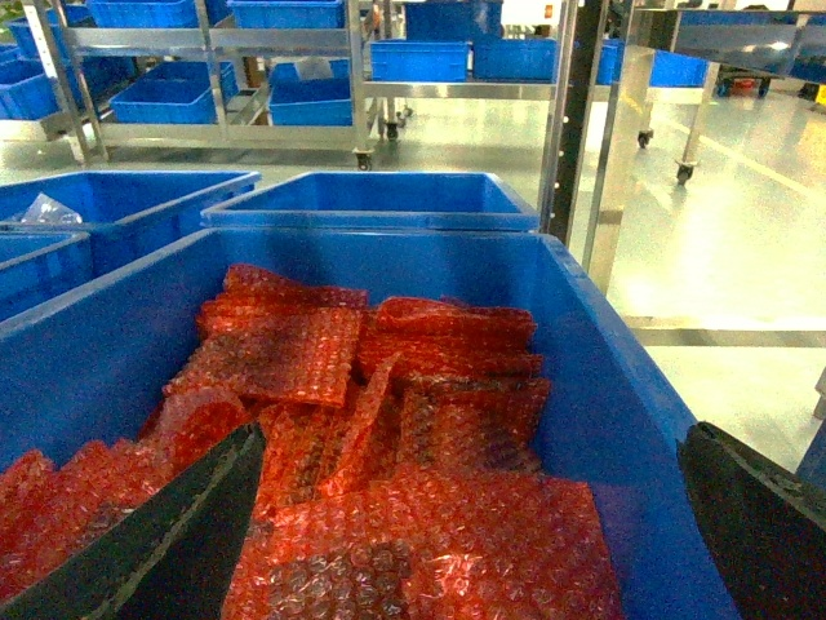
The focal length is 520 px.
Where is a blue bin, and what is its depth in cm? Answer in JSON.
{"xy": [436, 200], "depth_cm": 94.5}
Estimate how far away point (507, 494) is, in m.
0.263
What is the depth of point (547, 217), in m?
0.791
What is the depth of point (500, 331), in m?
0.438
